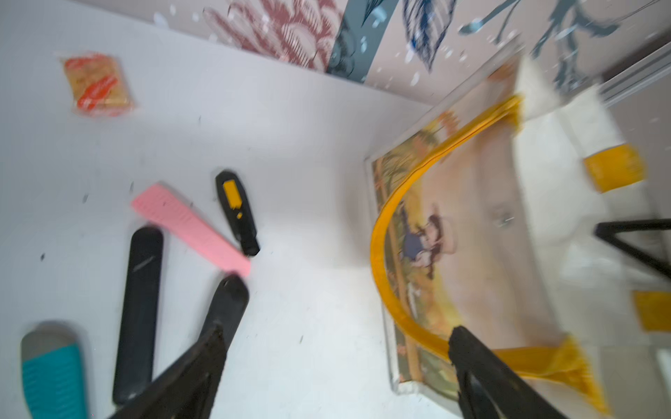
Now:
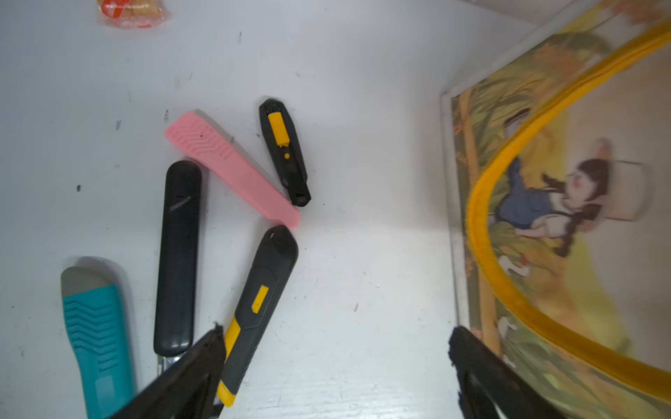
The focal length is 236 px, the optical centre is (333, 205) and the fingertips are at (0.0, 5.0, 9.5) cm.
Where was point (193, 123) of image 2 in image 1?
[157, 193]
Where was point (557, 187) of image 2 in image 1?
[423, 232]
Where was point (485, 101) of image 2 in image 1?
[389, 167]
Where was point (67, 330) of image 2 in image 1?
[25, 393]
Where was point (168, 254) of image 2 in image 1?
[130, 309]
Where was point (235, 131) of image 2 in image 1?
[194, 197]
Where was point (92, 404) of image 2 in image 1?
out of view
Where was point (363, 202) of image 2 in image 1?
[304, 248]
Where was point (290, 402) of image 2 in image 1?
out of view
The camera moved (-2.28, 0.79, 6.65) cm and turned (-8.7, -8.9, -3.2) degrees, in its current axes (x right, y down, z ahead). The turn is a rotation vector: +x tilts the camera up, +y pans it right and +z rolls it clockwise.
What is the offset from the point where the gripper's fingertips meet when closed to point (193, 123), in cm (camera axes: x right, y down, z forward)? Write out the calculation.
In image 1: (157, 193)
Lens distortion: small, but non-square pixels can throw off triangulation
Depth ≈ 21.8 cm
Right of the camera ≈ -13.0 cm
Down from the camera ≈ -7.0 cm
Offset = (right, down, depth) - fingertips = (-13.0, -7.0, 21.8) - (0.0, 5.0, 9.5) = (-13.0, -12.0, 12.3) cm
Would the fingertips close on that exact spot? no
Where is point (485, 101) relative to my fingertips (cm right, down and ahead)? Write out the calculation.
In image 1: (389, 167)
Lens distortion: small
Corrected for the turn = (389, 167) rotated by (8.7, 8.9, 3.2) degrees = (436, 130)
Parallax in x = 436 - 485 = -49 px
Pixels from centre = 436 - 333 = 103 px
Depth = (focal length * move right - pixels from centre * move ahead) / parallax = (236 * (-2.28) - 103 * 6.65) / (-49) = (-538.08 - 684.95) / (-49) = -1223.03 / (-49) = 25.0 cm
Right of the camera ≈ 16.2 cm
Down from the camera ≈ -10.3 cm
Offset = (right, down, depth) - fingertips = (16.2, -10.3, 25.0) - (0.0, 5.0, 9.5) = (16.2, -15.3, 15.5) cm
Would the fingertips close on that exact spot? no
